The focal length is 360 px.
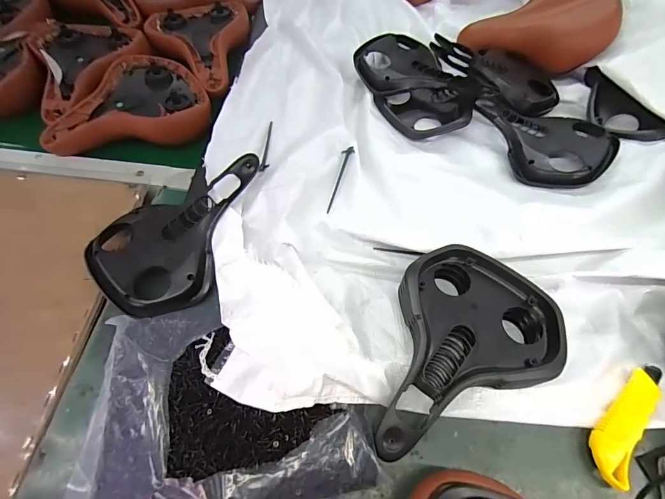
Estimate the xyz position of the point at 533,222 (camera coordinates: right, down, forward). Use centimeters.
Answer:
(25.9, -3.5, 46.5)

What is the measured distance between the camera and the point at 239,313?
38.3 cm

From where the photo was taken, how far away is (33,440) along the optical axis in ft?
1.218

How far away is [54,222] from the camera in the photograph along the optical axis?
526mm

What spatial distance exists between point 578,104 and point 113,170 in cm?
78.9

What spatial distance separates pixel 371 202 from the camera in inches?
19.89

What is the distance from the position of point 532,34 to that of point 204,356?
0.746 meters

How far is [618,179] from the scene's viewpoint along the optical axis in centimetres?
51.0

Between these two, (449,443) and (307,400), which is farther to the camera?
(449,443)

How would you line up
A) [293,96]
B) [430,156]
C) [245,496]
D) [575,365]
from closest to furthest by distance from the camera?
[245,496] < [575,365] < [430,156] < [293,96]

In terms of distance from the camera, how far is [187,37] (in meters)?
0.685

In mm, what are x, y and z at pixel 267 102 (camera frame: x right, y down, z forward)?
(-111, -251, 614)

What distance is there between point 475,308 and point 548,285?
0.119 metres

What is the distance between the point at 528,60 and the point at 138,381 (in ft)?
2.552

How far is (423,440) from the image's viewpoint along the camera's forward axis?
1.268 feet

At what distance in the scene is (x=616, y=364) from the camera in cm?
42.9

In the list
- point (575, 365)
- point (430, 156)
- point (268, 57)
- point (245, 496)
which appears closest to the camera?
point (245, 496)

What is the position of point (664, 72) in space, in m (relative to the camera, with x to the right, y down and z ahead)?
(0.499, -0.265, 0.540)

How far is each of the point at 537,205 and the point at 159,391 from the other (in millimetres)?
503

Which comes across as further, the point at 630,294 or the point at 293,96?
the point at 293,96

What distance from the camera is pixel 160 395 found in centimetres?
36.3

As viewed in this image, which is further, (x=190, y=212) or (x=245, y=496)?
(x=190, y=212)

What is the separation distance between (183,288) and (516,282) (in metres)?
0.398
